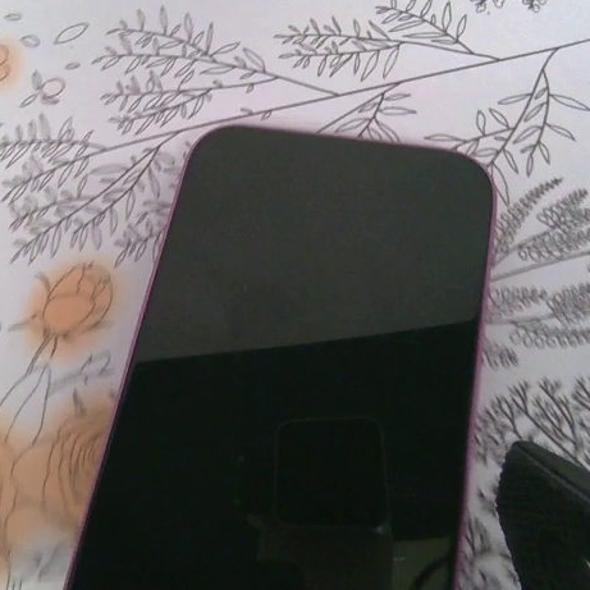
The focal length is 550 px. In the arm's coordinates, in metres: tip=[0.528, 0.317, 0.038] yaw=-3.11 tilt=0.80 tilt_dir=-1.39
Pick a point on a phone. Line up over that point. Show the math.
Phone: at (283, 480)
Spot straight below the gripper: (246, 483)
Offset right in the image ≈ 0.007 m
Offset up in the image ≈ 0.001 m
Image right, in the arm's axes = (cos(yaw), sin(yaw)) = (cos(-3.11), sin(-3.11)) = (-1.000, -0.032)
Image up, in the arm's axes = (-sin(yaw), cos(yaw)) = (0.032, -1.000)
Move = offset right × image right + offset up × image up = 0.007 × (-1.000, -0.032) + 0.001 × (0.032, -1.000) = (-0.007, -0.001) m
New position = tip + move = (0.528, 0.317) + (-0.007, -0.001) = (0.521, 0.316) m
Distance to move = √((-0.007)² + (-0.001)²) = 0.007 m
Lined up already (within 0.02 m)? 0.007 < 0.02, so yes
